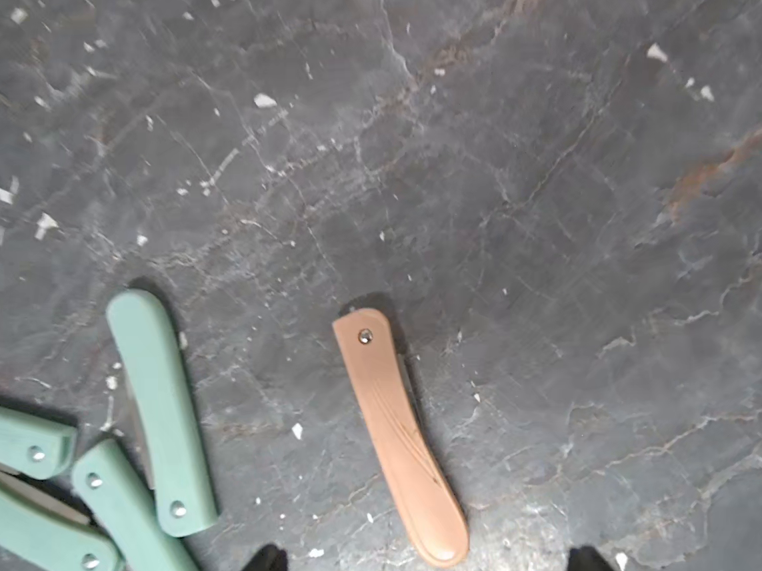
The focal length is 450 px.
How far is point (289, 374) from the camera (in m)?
0.188
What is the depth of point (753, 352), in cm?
17.3
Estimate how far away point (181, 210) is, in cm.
19.3
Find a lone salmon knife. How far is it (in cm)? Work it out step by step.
Pixel: (399, 435)
Edge pixels: (373, 447), (425, 428)
Size in pixels = sqrt((425 - 373)^2 + (447 - 428)^2) = 55 px
Physical size: about 2.2 cm
Depth = focal length * physical size / size in pixels = 450 * 2.2 / 55 = 18.0 cm
